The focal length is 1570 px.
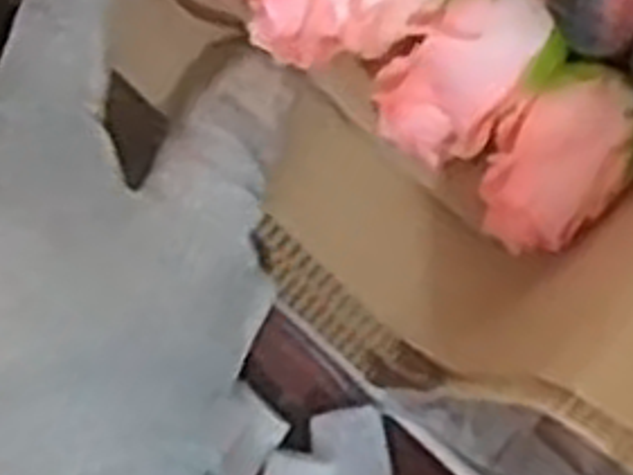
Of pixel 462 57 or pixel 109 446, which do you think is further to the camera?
pixel 462 57

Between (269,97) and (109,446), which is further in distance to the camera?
(269,97)

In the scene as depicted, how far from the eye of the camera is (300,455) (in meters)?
0.42

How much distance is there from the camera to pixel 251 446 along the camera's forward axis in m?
0.42

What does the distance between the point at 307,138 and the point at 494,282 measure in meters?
0.06

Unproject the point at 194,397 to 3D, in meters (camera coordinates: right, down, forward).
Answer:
(-0.024, 0.031, 0.308)

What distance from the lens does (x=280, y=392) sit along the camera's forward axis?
44.1 centimetres

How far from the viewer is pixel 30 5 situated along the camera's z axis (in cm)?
33.3

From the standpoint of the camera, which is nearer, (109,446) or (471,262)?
(109,446)

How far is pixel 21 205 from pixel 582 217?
0.382 feet

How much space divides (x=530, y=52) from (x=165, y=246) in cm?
8.7

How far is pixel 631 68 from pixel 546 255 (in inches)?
1.71

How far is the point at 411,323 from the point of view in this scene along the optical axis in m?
0.35

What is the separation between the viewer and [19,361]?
0.30 meters

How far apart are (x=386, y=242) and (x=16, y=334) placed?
94 mm

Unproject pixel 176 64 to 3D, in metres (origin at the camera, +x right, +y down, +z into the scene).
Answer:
(-0.032, -0.040, 0.363)

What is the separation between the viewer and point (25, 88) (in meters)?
0.32

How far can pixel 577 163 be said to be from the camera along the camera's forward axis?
1.081 ft

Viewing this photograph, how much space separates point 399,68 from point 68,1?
72mm

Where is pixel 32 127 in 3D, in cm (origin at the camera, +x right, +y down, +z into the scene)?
(-5.7, -2.2, 31.4)

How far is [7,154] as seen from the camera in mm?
310
